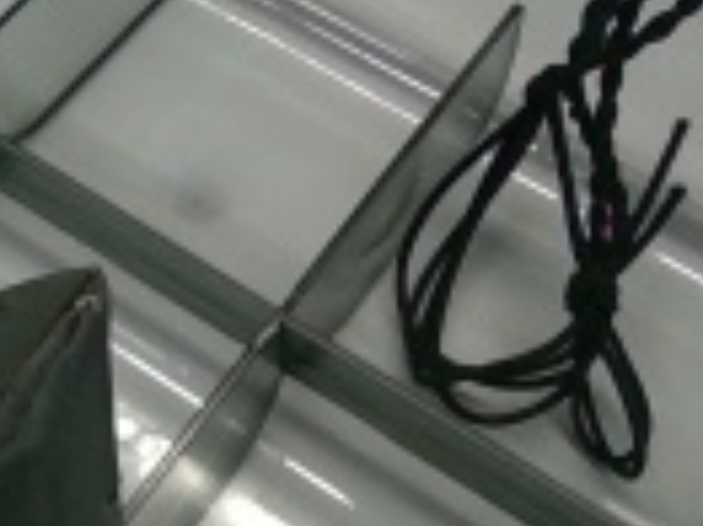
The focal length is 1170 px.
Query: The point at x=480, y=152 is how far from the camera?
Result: Approximately 0.170 metres
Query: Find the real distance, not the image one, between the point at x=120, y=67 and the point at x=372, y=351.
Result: Approximately 0.065 metres
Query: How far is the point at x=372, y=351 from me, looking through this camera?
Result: Approximately 0.166 metres
